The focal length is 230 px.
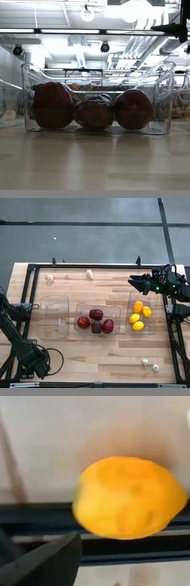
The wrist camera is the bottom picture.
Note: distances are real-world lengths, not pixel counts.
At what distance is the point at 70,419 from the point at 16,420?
0.033 metres

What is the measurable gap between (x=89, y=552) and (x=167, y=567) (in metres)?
0.114

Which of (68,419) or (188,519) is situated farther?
(188,519)

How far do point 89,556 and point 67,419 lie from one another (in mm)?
129

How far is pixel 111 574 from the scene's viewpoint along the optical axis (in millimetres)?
286

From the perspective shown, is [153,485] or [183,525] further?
[183,525]

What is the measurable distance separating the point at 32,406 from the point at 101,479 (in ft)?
0.196

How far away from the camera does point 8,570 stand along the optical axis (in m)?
0.073

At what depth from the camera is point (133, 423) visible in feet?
0.505

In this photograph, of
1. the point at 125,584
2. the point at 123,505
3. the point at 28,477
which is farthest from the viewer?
the point at 125,584

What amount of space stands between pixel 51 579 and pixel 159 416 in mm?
119

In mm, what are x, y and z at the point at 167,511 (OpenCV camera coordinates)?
(47, 13, 145)

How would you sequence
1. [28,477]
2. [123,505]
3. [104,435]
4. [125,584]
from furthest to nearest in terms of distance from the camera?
[125,584] > [28,477] > [104,435] > [123,505]

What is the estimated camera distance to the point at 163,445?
16.4 cm

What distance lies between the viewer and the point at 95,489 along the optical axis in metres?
0.142

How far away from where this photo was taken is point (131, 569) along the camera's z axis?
0.278 metres

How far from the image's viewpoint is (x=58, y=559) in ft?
0.280

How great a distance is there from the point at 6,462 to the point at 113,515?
0.089m

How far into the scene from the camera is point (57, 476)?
0.186 metres

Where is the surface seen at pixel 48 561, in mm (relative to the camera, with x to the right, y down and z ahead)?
(-15, 23, 79)

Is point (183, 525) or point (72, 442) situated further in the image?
point (183, 525)

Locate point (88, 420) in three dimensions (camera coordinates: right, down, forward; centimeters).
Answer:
(-0.3, -4.5, 15.5)

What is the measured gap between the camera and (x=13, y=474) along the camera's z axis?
187mm
